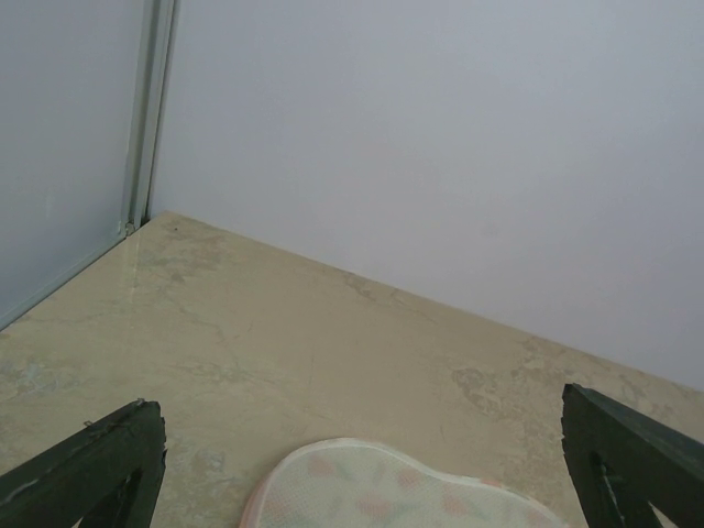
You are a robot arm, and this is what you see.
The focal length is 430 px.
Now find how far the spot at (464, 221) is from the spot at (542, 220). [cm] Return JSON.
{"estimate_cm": 11.1}
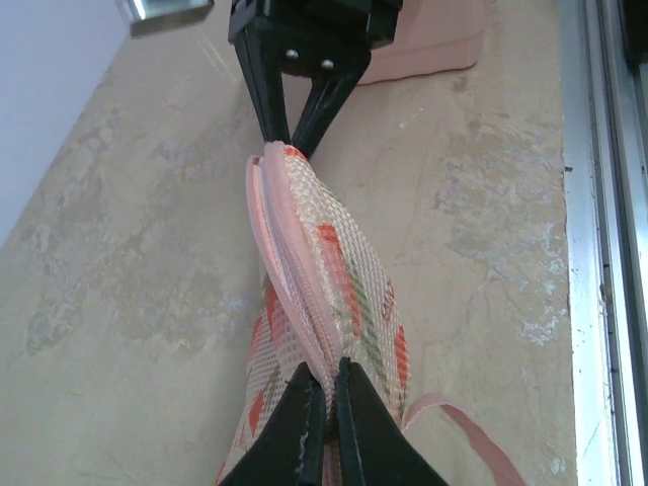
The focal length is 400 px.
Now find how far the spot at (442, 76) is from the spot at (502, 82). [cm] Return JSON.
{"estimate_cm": 6.0}
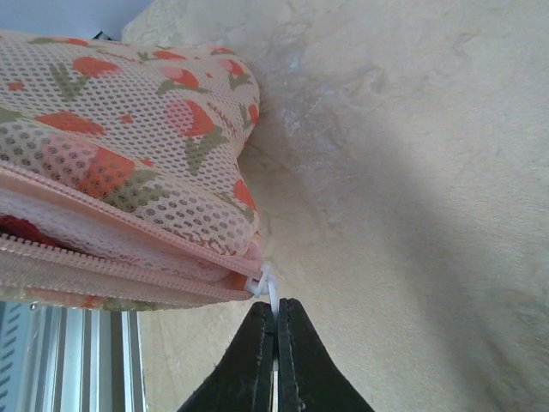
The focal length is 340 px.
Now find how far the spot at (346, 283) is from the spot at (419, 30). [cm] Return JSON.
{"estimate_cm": 17.5}
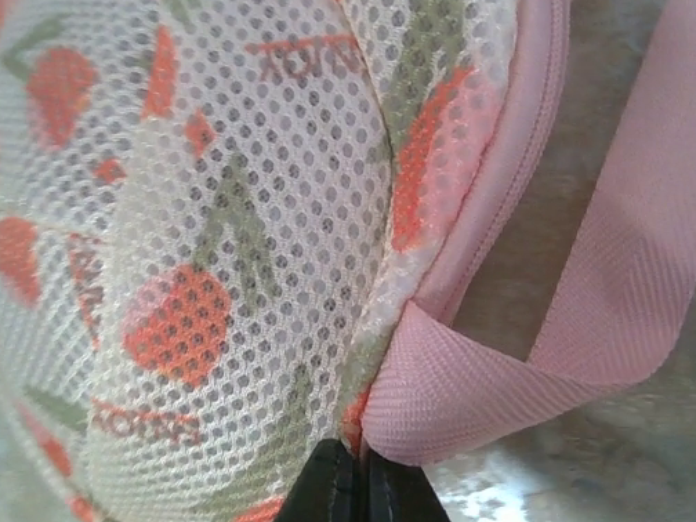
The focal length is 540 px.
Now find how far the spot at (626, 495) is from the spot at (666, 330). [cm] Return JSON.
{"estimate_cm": 3.2}
